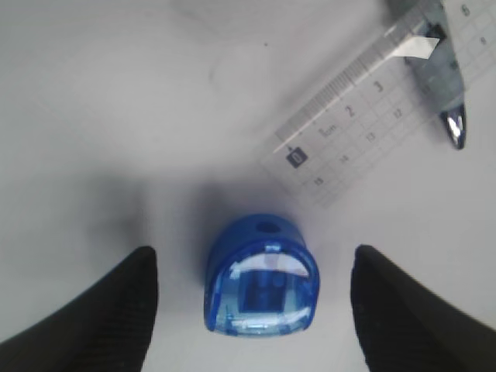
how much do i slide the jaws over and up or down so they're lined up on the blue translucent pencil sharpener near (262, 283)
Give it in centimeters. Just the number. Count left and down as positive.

(-0.2, 0.1)

